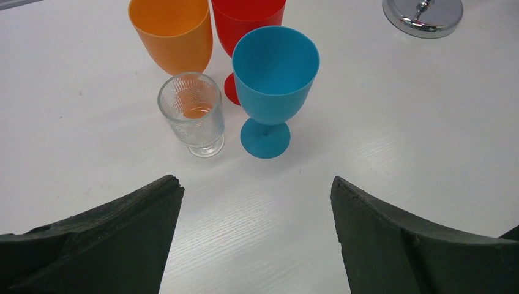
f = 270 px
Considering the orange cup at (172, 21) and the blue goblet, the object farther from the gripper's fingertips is the orange cup.
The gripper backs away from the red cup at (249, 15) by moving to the right.
